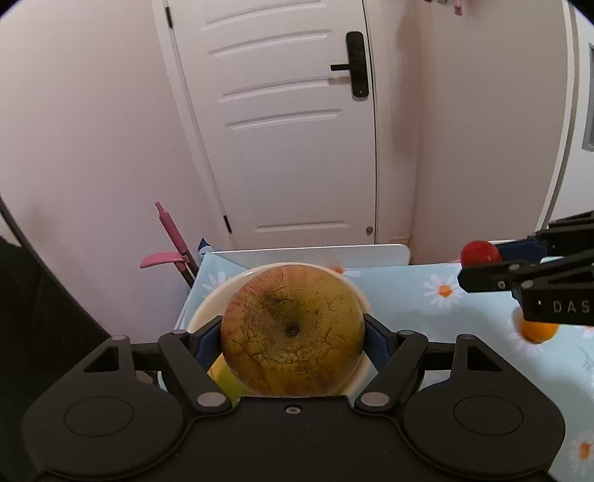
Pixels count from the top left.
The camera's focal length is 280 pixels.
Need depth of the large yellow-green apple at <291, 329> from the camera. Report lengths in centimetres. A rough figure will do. roughly 11 cm
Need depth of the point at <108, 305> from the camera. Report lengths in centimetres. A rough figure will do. roughly 67 cm
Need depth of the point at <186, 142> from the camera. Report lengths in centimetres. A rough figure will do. roughly 111 cm
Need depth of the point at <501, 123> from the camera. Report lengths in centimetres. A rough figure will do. roughly 41 cm
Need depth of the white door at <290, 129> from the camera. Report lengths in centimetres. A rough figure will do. roughly 107 cm
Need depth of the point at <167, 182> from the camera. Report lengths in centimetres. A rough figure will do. roughly 99 cm
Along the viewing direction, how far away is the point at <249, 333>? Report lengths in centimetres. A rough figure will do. roughly 11 cm
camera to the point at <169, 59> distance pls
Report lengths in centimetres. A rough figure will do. roughly 85 cm
